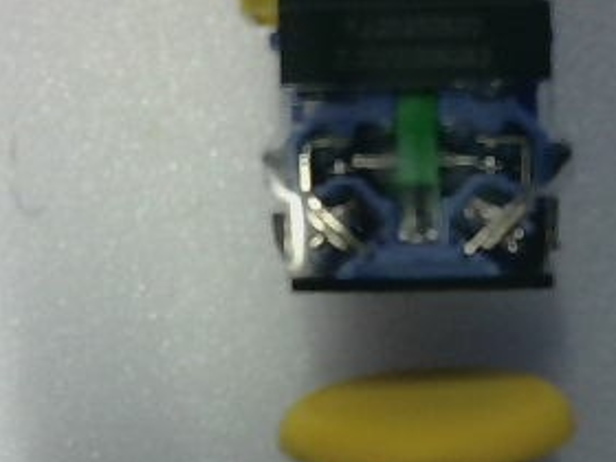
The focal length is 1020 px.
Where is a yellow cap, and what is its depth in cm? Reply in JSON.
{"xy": [416, 423], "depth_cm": 12.9}
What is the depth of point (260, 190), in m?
0.152
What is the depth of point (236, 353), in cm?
15.4
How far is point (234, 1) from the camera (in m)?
0.150
